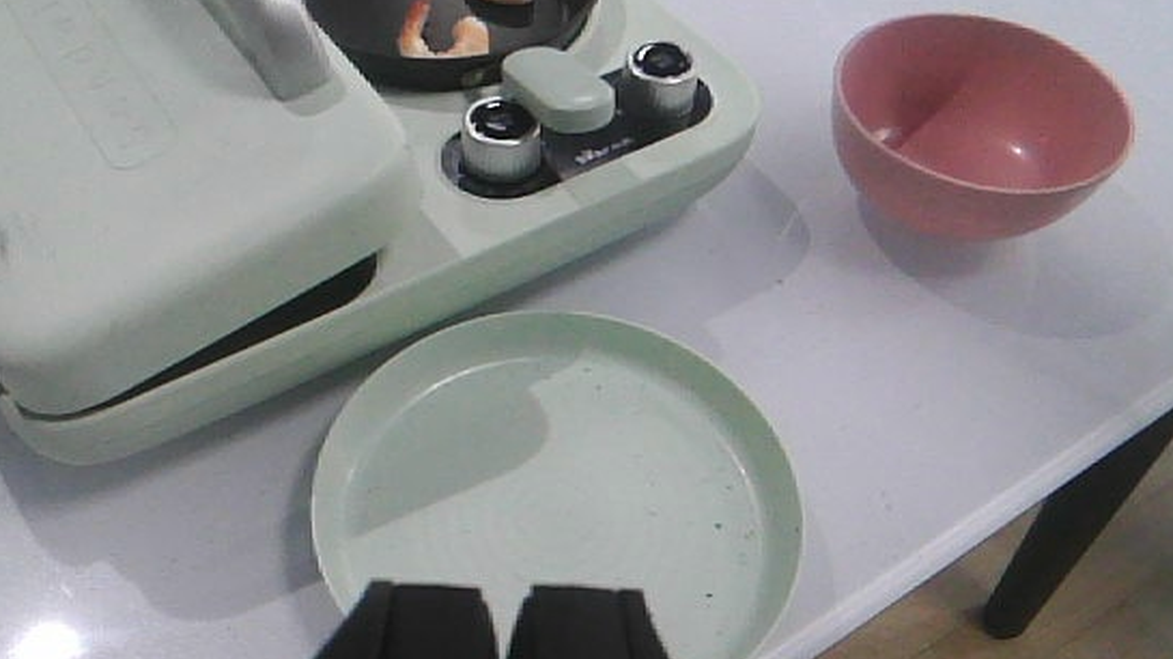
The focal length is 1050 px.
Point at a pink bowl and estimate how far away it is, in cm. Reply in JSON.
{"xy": [976, 125], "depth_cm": 55.1}
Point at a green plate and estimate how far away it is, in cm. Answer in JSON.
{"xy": [528, 449], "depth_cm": 43.1}
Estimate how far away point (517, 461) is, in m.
0.427
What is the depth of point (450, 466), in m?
0.424
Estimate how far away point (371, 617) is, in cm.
10.6
